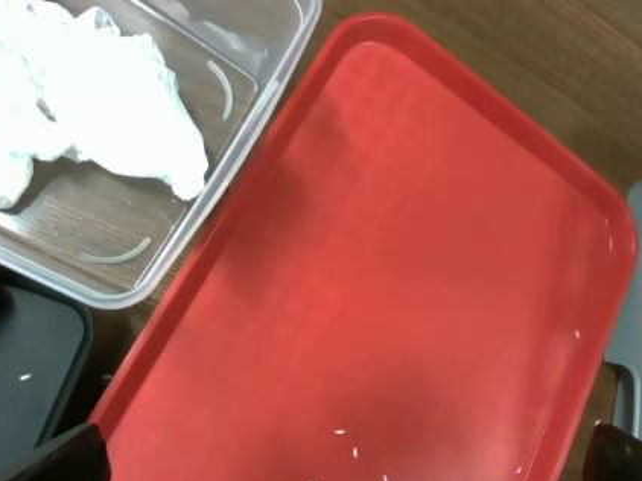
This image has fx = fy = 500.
How far forward along the approach axis does the red tray at (388, 309) sit relative to the gripper's fingertips in mm? Digits only.
=> 223
what sideways move puts the gripper in line with the red tray at (388, 309) in mm?
=> right by 26
